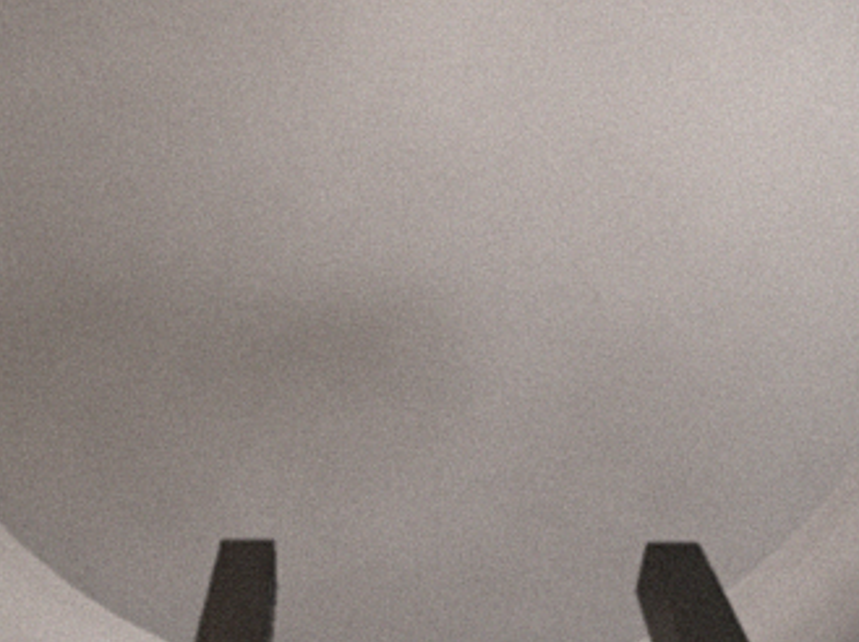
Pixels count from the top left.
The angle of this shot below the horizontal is 69°.
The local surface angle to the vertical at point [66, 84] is 90°.
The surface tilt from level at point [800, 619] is 27°.
